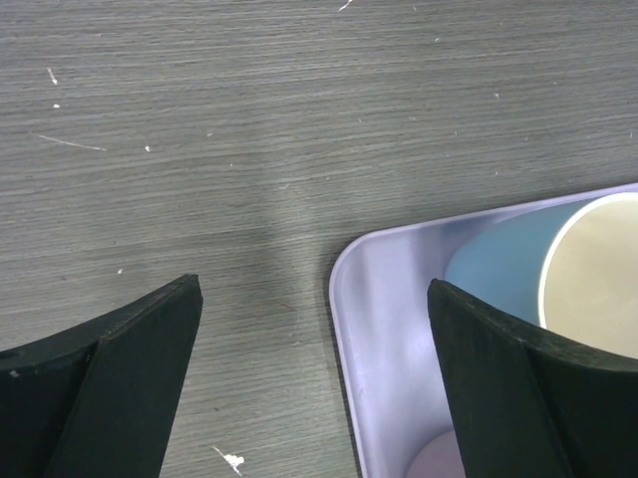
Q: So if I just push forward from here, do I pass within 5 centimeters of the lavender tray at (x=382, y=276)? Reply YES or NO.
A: NO.
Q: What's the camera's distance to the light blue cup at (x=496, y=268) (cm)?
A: 17.3 centimeters.
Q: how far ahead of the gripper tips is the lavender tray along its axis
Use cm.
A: 5.3 centimeters.
